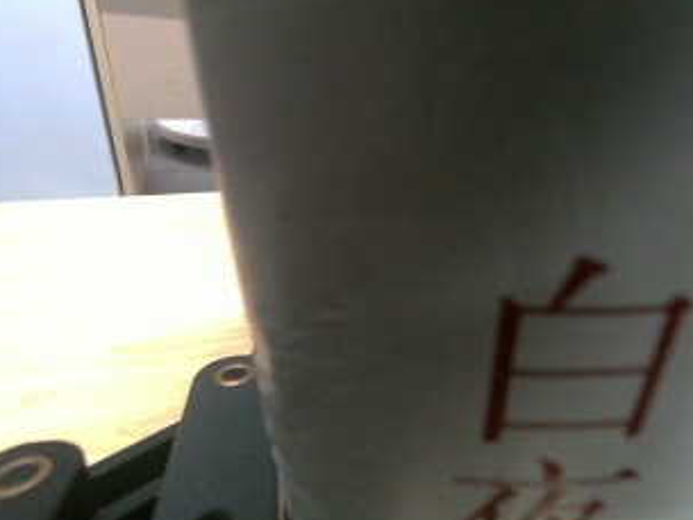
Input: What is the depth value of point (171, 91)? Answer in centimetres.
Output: 134.4
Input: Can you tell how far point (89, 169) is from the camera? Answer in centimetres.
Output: 135.2
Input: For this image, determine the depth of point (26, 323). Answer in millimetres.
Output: 282
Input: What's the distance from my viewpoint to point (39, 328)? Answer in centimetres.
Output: 28.0
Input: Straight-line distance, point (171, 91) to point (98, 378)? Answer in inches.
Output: 49.1
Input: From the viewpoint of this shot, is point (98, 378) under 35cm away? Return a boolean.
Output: true
